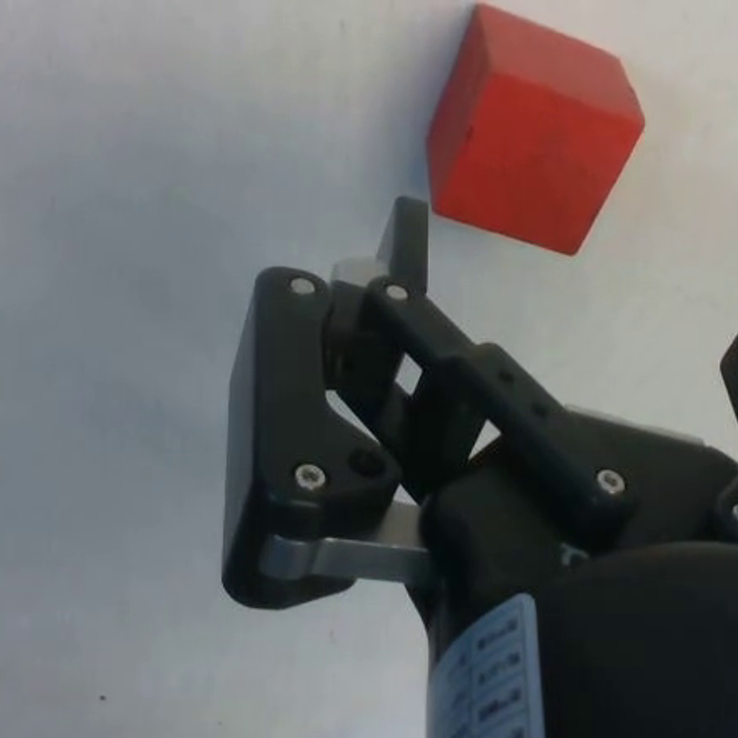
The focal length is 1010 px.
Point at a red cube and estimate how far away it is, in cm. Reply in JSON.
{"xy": [537, 124], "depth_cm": 29.5}
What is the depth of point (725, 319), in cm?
40.9
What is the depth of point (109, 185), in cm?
35.3
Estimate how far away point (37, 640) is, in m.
0.514
